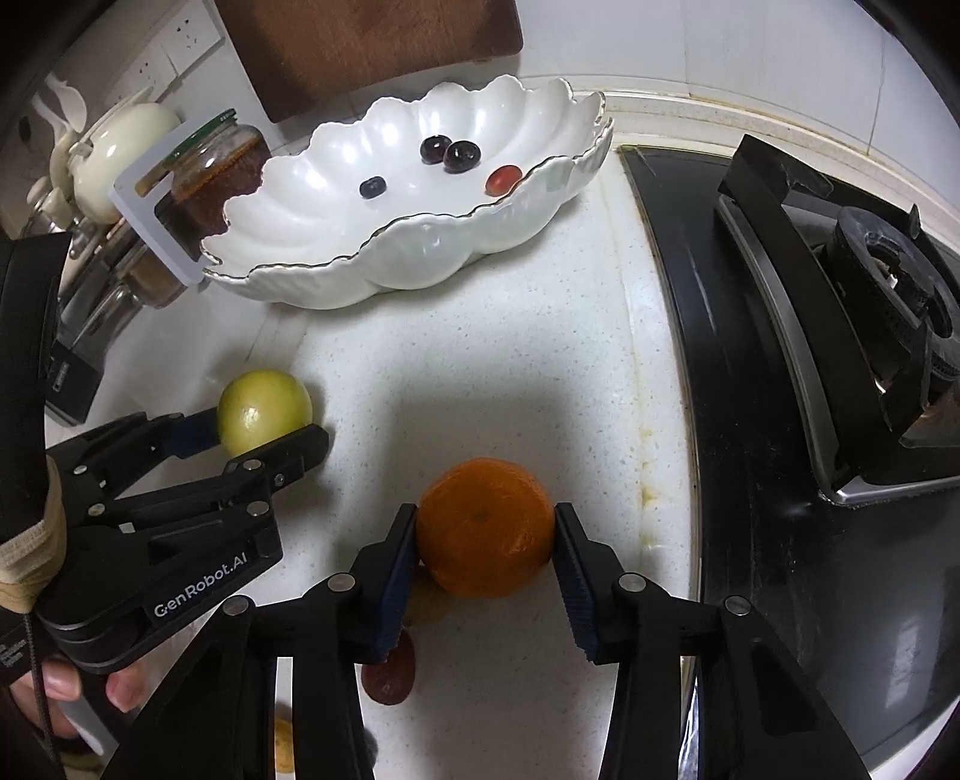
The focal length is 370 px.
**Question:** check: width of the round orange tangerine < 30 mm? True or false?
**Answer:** false

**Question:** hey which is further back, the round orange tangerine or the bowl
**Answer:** the bowl

